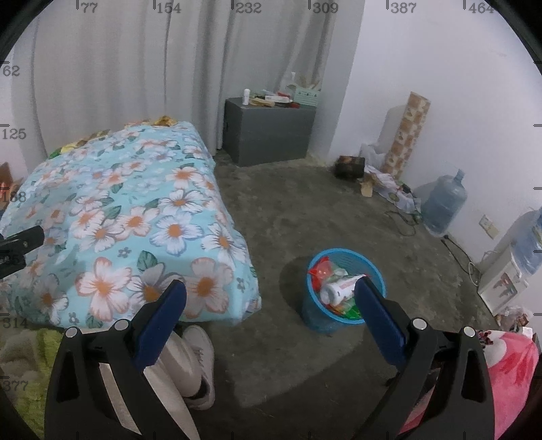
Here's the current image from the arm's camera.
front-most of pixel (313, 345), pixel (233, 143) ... Pixel (313, 345)
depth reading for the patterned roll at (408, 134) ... 1.14m
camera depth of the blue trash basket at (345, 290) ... 0.50m
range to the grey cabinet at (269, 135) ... 1.25m
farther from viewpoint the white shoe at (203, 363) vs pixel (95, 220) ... The white shoe at (203, 363)
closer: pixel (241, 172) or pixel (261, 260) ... Pixel (261, 260)
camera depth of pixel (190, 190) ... 0.30m
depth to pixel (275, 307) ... 0.69m
